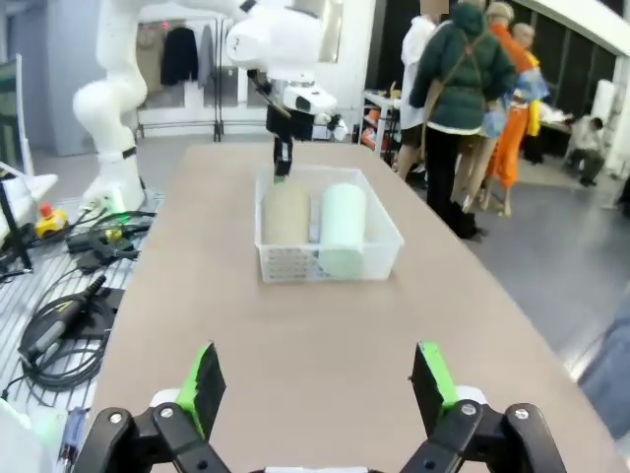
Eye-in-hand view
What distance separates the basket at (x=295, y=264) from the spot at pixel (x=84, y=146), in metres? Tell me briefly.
They're about 4.31 m apart.

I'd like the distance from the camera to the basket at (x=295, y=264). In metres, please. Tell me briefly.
About 0.50 m from the camera.

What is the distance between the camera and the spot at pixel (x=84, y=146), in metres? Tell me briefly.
Estimated at 3.55 m.

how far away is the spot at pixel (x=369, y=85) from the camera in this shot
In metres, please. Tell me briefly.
It's 4.21 m away.

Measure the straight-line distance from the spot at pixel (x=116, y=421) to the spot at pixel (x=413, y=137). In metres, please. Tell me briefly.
I get 2.56 m.

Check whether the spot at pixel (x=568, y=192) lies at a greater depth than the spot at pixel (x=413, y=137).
Yes

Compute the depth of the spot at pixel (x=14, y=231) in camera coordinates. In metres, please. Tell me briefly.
About 0.53 m.

